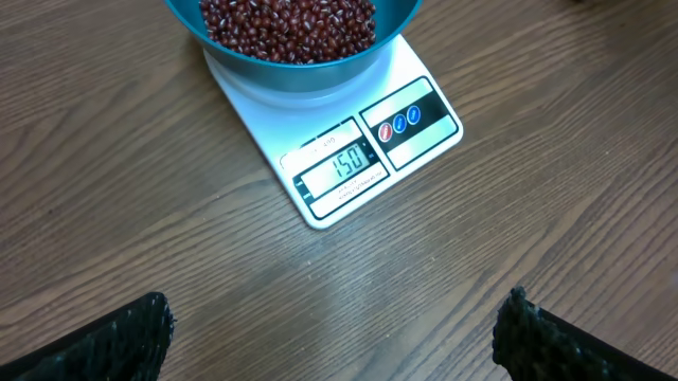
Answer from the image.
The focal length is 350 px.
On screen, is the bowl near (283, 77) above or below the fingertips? Above
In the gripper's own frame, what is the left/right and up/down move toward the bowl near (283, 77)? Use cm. left 3.4, up 4.3
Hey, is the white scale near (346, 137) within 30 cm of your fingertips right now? Yes
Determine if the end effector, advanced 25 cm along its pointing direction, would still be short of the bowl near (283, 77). No
